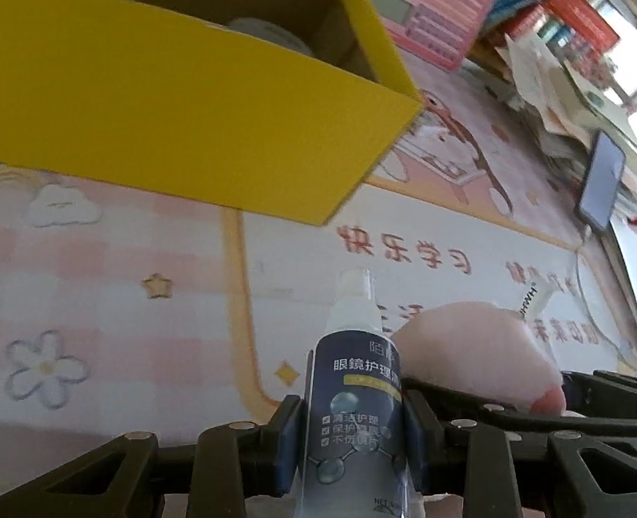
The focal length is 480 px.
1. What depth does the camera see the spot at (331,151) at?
approx. 277 mm
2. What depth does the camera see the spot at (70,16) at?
approx. 176 mm
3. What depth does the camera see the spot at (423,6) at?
approx. 637 mm
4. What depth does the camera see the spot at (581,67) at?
approx. 790 mm
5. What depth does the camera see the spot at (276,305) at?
approx. 279 mm
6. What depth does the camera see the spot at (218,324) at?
approx. 253 mm
